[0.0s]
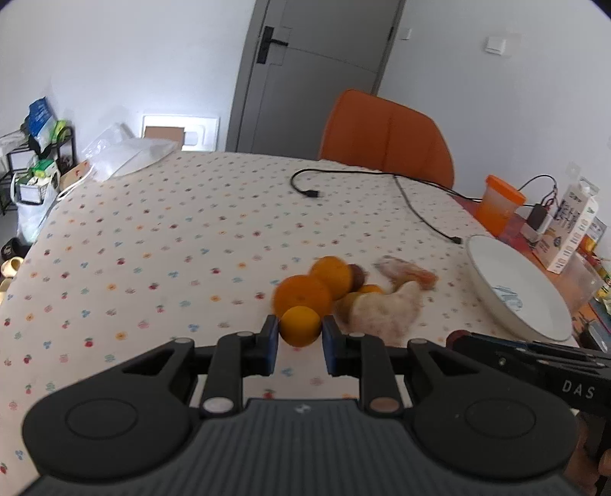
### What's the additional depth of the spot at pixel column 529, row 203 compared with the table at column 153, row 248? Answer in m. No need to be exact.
How much farther the spot at pixel column 529, row 203 is than the table at column 153, row 248 from the camera: 0.53 m.

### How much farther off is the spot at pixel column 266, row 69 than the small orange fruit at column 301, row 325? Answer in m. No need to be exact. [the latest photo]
The spot at pixel column 266, row 69 sits deeper in the scene than the small orange fruit at column 301, row 325, by 1.23 m.

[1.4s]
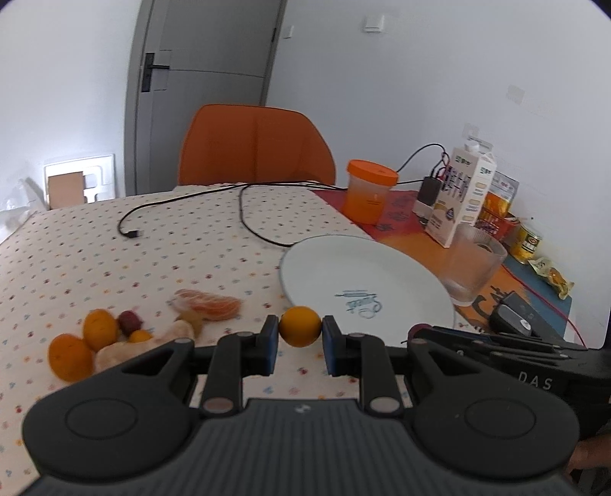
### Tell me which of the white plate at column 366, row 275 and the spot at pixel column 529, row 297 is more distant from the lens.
Looking at the white plate at column 366, row 275 and the spot at pixel column 529, row 297, the one further back is the spot at pixel column 529, row 297.

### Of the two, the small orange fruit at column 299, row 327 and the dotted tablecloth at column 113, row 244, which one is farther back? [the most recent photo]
Between the small orange fruit at column 299, row 327 and the dotted tablecloth at column 113, row 244, the more distant from the lens is the dotted tablecloth.

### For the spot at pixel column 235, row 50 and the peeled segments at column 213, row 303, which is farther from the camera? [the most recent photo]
Of the spot at pixel column 235, row 50 and the peeled segments at column 213, row 303, the one farther from the camera is the spot at pixel column 235, row 50.

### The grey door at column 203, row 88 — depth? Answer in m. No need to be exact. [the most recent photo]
The depth of the grey door at column 203, row 88 is 1.40 m.

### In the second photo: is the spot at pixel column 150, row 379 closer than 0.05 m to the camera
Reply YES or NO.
NO

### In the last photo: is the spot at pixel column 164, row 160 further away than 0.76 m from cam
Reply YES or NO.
YES

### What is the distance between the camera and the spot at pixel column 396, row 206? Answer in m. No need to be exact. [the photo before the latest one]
The camera is separated from the spot at pixel column 396, row 206 by 0.46 m.

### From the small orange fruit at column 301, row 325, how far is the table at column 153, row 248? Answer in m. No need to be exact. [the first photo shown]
The real-world distance between the small orange fruit at column 301, row 325 and the table at column 153, row 248 is approximately 0.18 m.

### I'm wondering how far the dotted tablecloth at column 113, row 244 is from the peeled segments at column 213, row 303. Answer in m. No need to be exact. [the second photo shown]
A string stretched from the peeled segments at column 213, row 303 to the dotted tablecloth at column 113, row 244 would measure 0.20 m.

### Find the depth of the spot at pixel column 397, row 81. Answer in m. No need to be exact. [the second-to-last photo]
Seen from the camera, the spot at pixel column 397, row 81 lies at a depth of 1.41 m.

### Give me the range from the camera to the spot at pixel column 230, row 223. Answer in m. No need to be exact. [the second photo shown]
The spot at pixel column 230, row 223 lies at roughly 0.44 m from the camera.

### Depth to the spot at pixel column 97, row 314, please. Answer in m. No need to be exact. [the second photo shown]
The range from the camera to the spot at pixel column 97, row 314 is 0.19 m.

